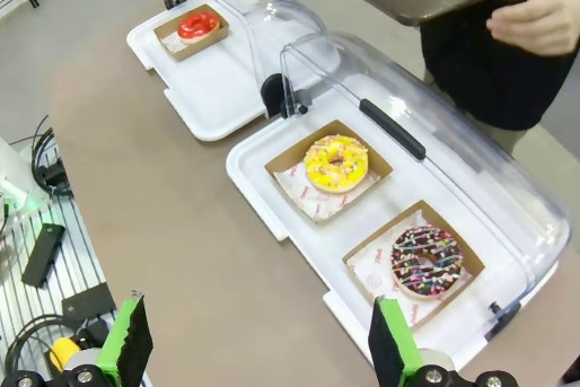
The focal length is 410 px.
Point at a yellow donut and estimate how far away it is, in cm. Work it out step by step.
Location: (336, 160)
Edge pixels: (305, 164), (367, 164)
Apparent size = 367 - 305 = 62 px
Real size ≈ 9.1 cm
Distance = focal length × real size / apparent size = 410 × 9.1 / 62 = 60.2 cm
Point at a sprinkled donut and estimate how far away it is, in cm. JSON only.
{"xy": [427, 280], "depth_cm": 45.5}
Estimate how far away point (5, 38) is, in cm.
300.1
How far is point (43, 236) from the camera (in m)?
0.850
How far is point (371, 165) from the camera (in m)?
0.579
